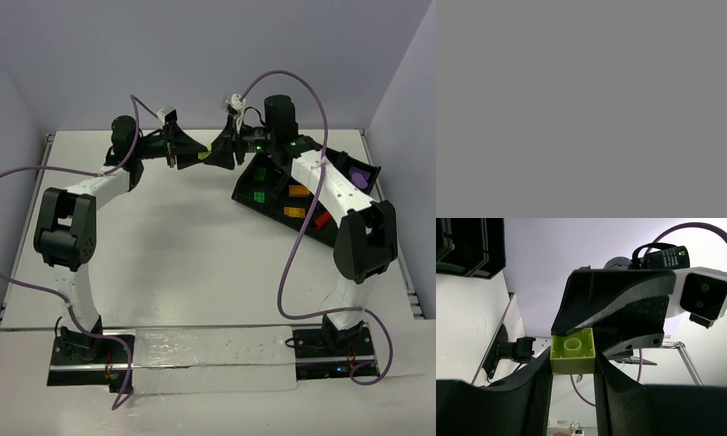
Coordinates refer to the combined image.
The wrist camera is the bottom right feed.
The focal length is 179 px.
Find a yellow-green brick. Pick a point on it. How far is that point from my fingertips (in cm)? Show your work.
Where the fingertips would meet: pixel (574, 349), depth ≈ 14.9 cm
Yellow-green brick: pixel (572, 351), depth ≈ 12.8 cm
Forward = object depth - fingertip depth = 12.8 - 14.9 = -2.1 cm
Right of the fingertips ≈ 0.0 cm
Down from the fingertips ≈ -0.1 cm
Distance = √(forward² + right² + down²) = √((-2.1)² + 0.0² + (-0.1)²) = 2.1 cm
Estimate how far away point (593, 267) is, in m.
0.706
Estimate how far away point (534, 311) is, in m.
0.875
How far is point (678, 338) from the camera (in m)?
1.137
